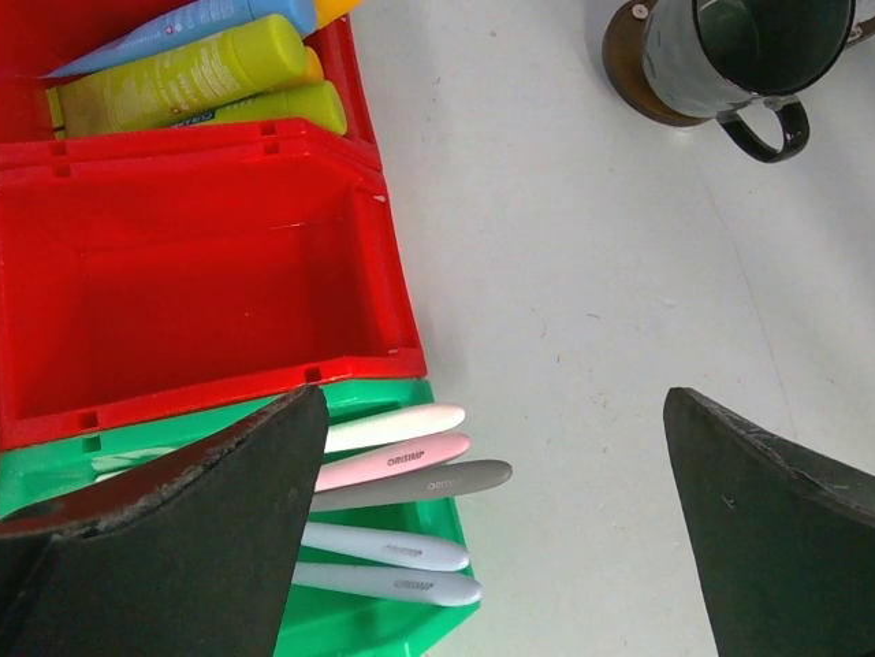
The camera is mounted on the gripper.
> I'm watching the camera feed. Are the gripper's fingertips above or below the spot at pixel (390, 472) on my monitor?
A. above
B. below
A
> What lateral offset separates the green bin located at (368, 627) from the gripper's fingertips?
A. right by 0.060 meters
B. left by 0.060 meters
B
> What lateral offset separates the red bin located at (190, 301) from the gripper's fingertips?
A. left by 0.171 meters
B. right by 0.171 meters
A
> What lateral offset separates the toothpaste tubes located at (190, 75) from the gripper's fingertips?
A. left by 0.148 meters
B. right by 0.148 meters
A
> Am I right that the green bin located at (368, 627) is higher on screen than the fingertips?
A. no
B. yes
A
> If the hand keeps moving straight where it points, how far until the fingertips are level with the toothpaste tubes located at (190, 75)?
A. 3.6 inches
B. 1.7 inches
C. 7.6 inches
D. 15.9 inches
C
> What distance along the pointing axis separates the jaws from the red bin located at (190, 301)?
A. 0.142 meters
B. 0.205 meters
A
